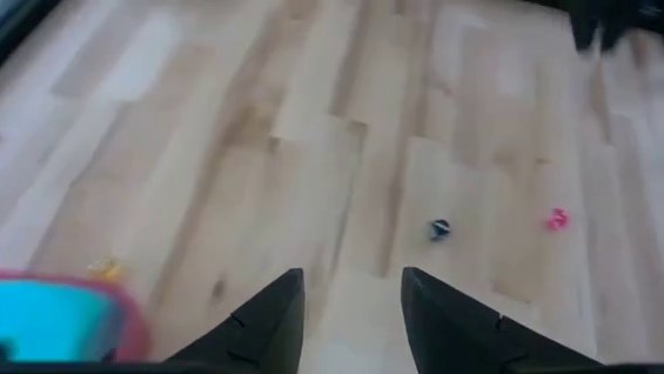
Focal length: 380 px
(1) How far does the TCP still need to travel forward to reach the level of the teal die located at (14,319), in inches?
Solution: 2.6 inches
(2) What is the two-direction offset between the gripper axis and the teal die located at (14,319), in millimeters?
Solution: left 169 millimeters; down 61 millimeters
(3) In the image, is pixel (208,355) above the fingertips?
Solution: no
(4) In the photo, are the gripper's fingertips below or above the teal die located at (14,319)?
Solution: above
